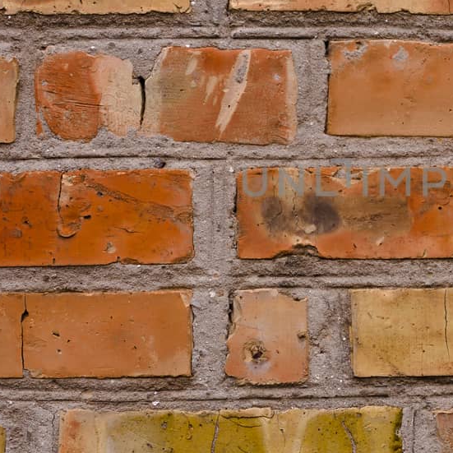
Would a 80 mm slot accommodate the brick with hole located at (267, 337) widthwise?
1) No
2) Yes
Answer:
2)
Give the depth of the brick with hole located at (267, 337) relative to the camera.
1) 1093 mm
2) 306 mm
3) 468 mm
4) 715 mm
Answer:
1)
